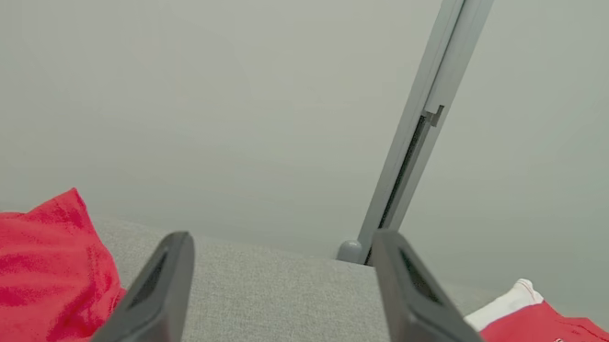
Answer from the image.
Q1. distance camera pixel (242, 50)
(in cm)
A1. 66.5 centimetres

Q2. I'd like the distance from the camera to pixel (502, 322). (in cm)
A2. 38.4 centimetres

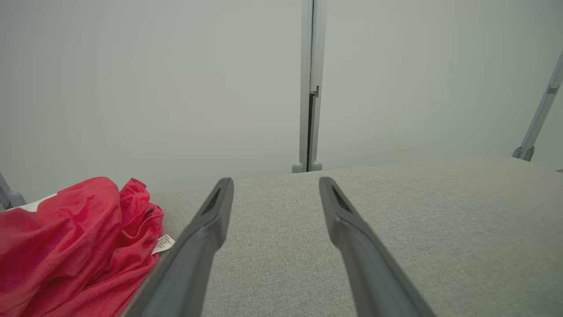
Q3. distance camera pixel (306, 184)
(in cm)
A3. 40.1 centimetres

Q4. I'd like the distance from the camera to pixel (412, 145). (in cm)
A4. 82.2 centimetres

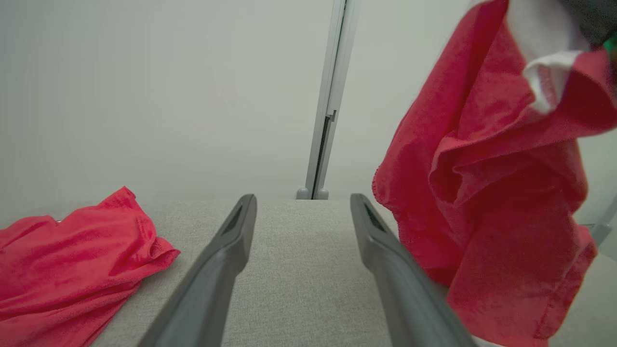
Q5. distance camera pixel (343, 169)
(in cm)
A5. 78.9 centimetres

Q6. I'd like the distance from the camera to pixel (102, 22). (in cm)
A6. 49.0 centimetres

